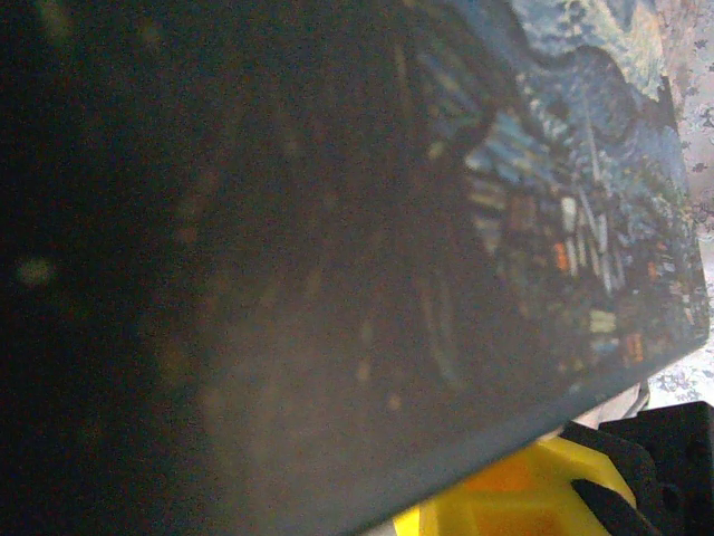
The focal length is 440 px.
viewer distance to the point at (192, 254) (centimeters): 3.4
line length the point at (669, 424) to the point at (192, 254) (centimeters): 16.0
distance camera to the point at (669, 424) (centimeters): 13.7
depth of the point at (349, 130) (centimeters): 4.4
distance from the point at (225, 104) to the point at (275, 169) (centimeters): 0.7
